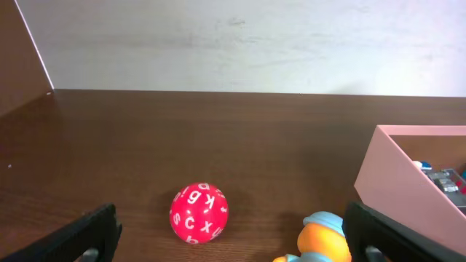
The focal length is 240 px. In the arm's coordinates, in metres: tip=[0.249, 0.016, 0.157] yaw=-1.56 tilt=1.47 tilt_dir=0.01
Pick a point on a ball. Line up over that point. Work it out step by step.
Ball: at (199, 206)
Spot straight below the gripper: below the image
Gap right in the image: about -0.032 m
Gap up in the image: about 0.092 m
Image right, in the arm's axes = (cos(yaw), sin(yaw)) = (cos(-1.56), sin(-1.56)) = (0.011, -1.000)
Image up, in the arm's axes = (-sin(yaw), cos(yaw)) = (1.000, 0.011)
Move = gap right * image right + gap up * image up = -0.032 * (0.011, -1.000) + 0.092 * (1.000, 0.011) = (0.092, 0.033) m
Target = tip + move = (0.249, 0.016) + (0.092, 0.033) = (0.341, 0.049) m
Length of the move = sqrt(0.092^2 + 0.033^2) = 0.098 m
Already lined up (within 0.02 m)? 0.098 >= 0.02, so no
